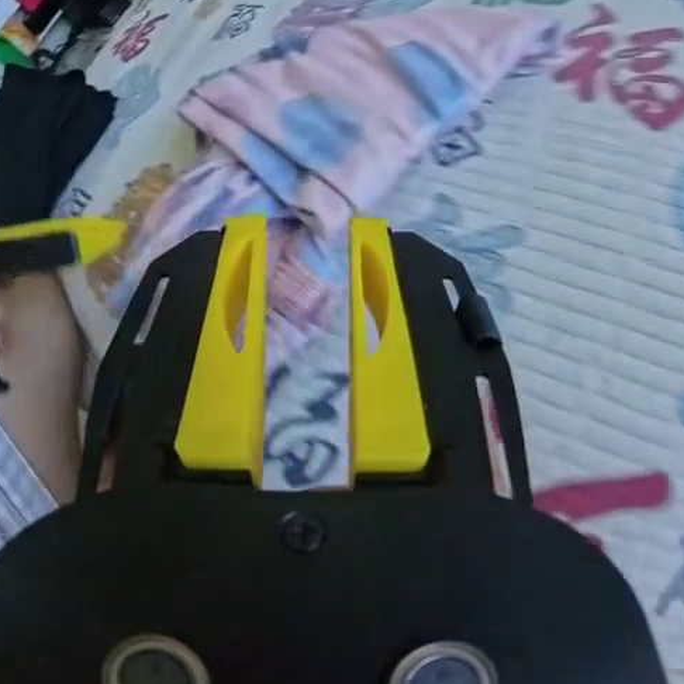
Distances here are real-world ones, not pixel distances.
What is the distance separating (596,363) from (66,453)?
0.472 m

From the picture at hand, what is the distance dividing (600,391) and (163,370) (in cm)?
21.3

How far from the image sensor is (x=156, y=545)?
0.050 m

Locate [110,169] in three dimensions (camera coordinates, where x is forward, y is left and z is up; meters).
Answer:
(0.389, 0.281, 0.194)

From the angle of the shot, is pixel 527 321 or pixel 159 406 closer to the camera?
pixel 159 406

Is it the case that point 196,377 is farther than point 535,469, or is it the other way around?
point 535,469

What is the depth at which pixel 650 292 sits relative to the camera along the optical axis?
0.612 ft

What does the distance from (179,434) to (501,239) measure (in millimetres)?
212

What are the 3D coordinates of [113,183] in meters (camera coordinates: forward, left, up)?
(0.382, 0.267, 0.171)

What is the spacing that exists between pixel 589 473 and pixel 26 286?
550 mm

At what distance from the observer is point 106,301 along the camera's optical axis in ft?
1.126

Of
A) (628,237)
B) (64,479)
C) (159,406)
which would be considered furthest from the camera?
(64,479)

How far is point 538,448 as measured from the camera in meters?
0.204

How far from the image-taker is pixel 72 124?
1.329ft

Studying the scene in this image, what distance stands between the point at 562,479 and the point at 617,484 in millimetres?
32

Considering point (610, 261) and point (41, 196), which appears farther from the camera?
point (41, 196)

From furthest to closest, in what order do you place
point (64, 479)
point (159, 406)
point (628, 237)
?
point (64, 479), point (628, 237), point (159, 406)

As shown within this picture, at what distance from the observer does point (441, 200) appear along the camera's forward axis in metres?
0.238

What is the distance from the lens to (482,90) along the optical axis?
22.5 cm

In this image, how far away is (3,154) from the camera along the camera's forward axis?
40.2 cm

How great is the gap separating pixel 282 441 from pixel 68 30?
2.771 meters

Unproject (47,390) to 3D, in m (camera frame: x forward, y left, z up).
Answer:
(0.363, 0.315, -0.073)

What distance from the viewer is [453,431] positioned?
0.234 feet
